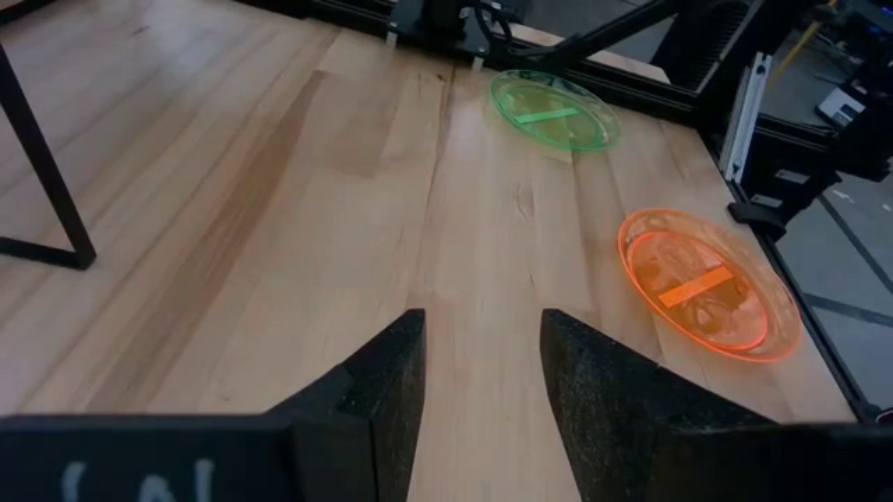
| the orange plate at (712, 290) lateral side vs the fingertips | right |
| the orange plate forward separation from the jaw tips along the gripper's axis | 25.0 centimeters |
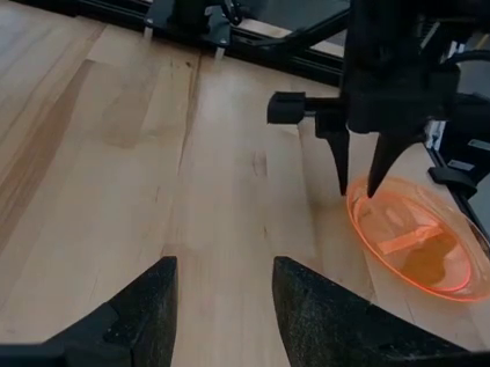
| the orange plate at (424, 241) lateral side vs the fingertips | right |
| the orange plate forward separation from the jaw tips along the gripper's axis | 25.0 centimeters |
